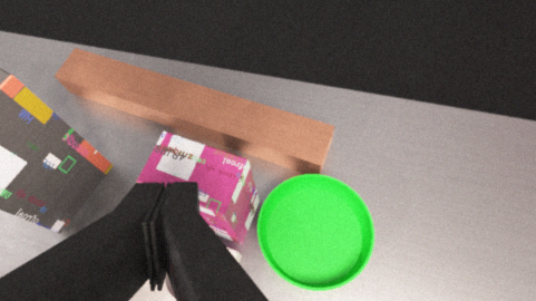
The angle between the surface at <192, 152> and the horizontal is 0°.
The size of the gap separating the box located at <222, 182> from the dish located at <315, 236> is 0.6 cm.
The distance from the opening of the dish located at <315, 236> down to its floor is 1.5 cm.
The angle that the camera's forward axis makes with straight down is 24°.
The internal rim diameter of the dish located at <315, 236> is 6.6 cm.
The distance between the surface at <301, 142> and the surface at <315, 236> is 6.1 cm.
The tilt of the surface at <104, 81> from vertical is 90°.
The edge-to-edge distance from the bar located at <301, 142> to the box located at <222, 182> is 3.0 cm.
